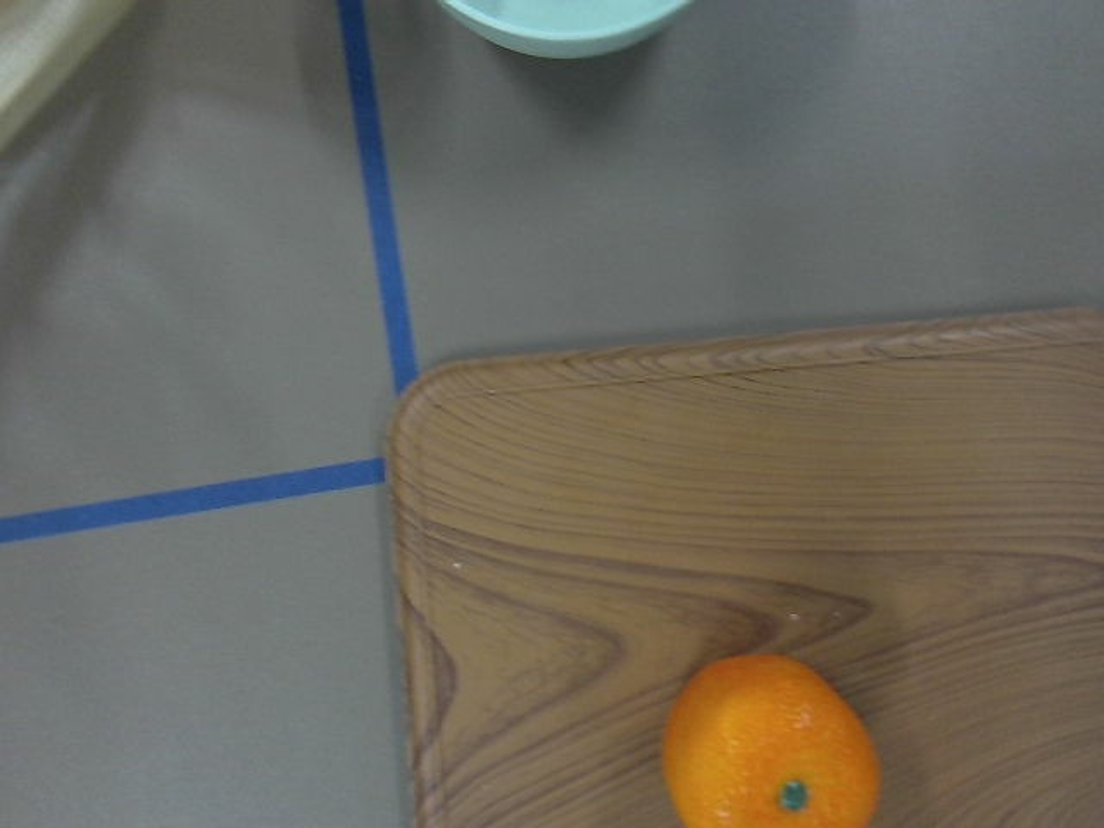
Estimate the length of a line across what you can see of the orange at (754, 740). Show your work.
True span ≈ 7.0 cm
Endpoints: (663, 740), (870, 740)
Span in pixels = 870 − 663 = 207 px
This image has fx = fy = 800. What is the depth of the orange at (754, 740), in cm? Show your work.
Depth = focal length × true span ÷ span in pixels = 800 × 7.0 ÷ 207 = 27.1 cm
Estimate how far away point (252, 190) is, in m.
0.32
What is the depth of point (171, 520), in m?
0.31
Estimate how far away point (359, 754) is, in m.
0.32
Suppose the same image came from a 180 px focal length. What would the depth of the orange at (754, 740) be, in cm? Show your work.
Depth = focal length × true span ÷ span in pixels = 180 × 7.0 ÷ 207 = 6.1 cm
